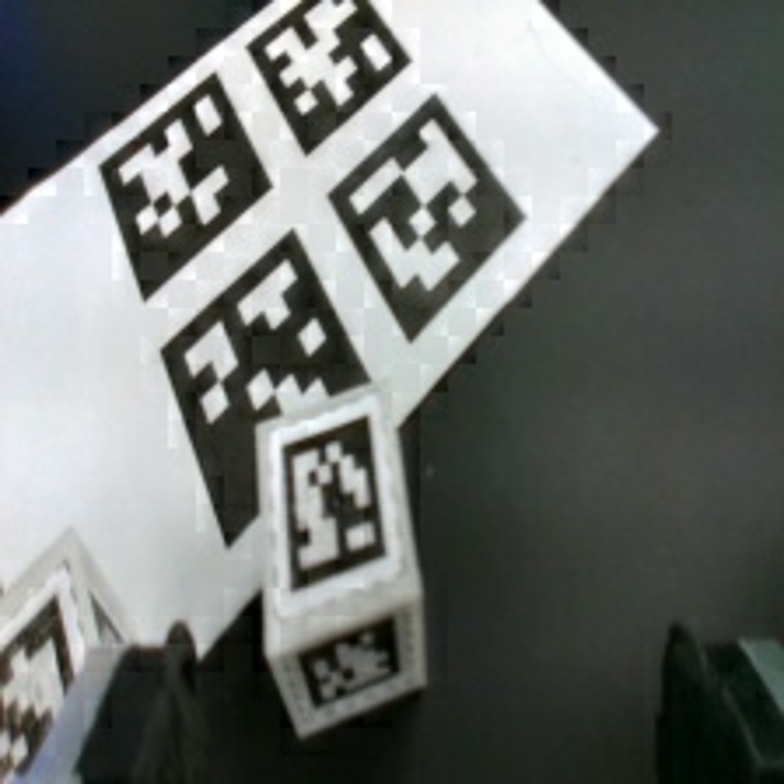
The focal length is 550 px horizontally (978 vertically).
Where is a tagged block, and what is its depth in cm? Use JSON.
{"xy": [344, 617], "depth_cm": 10.6}
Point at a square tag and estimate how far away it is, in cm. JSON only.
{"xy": [173, 190], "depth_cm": 19.5}
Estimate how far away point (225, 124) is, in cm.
20.5
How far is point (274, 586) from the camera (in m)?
0.11
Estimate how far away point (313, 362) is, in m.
0.17
